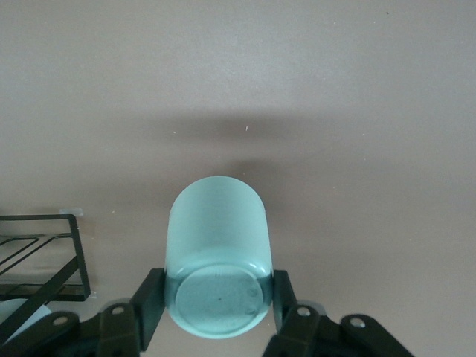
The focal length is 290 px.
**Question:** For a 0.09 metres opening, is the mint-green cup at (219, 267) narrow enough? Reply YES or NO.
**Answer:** YES

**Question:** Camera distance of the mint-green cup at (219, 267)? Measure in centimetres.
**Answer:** Close to 14.0 centimetres.

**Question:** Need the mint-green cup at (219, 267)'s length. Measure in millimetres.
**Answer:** Approximately 104 millimetres.

